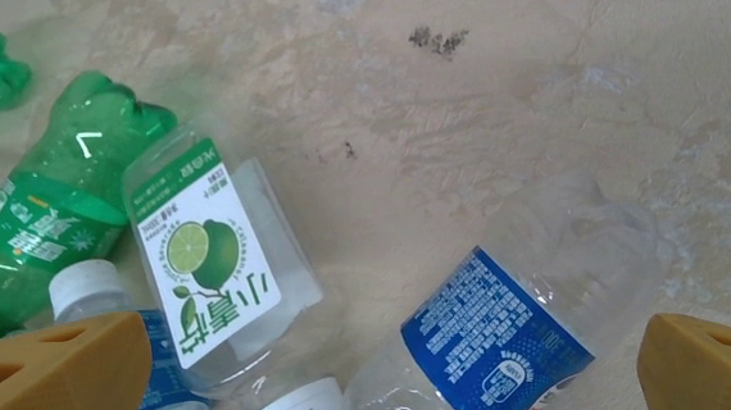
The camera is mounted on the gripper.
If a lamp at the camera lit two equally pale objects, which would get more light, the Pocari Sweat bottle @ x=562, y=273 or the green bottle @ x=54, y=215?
The Pocari Sweat bottle
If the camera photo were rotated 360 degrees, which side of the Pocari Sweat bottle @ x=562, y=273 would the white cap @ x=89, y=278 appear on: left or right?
Left
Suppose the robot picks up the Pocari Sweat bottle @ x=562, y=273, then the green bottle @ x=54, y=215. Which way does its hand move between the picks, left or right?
Left
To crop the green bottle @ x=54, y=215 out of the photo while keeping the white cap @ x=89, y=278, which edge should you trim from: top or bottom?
Top
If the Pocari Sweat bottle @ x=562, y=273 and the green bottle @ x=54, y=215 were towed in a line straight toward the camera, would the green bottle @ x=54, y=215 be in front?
No
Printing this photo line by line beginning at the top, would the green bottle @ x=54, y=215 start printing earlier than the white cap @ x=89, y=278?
Yes
